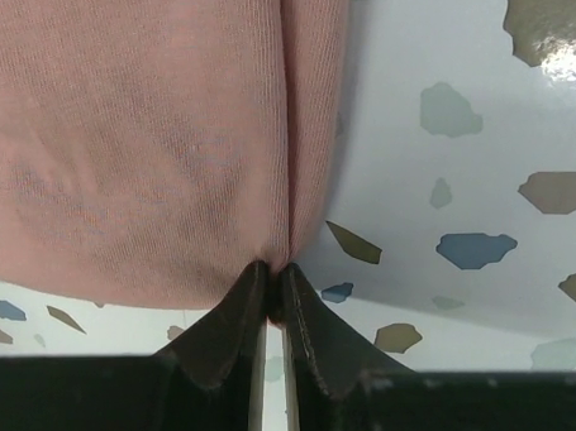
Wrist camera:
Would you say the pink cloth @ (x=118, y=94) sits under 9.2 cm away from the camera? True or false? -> false
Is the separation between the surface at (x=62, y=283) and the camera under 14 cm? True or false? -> false
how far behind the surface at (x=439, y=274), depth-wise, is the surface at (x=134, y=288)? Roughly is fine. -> around 3 cm
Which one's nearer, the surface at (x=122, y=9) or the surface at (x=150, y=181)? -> the surface at (x=122, y=9)
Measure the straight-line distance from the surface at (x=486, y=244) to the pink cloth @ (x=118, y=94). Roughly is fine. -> around 10 cm
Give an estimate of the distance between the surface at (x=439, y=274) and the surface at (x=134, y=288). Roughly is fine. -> around 10 cm
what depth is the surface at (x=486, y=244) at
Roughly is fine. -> around 13 cm
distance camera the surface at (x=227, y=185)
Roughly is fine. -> around 13 cm
